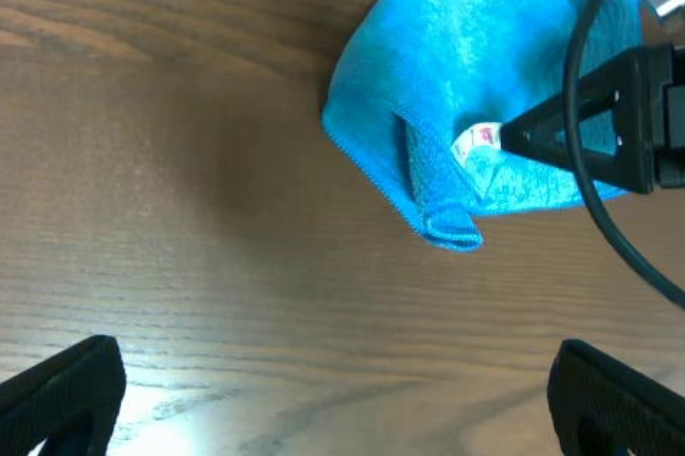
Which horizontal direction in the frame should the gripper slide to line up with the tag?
Right.

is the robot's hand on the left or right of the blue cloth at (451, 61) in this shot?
Left.

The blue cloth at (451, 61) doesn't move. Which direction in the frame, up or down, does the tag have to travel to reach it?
Up.

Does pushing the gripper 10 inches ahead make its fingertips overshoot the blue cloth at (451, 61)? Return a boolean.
True

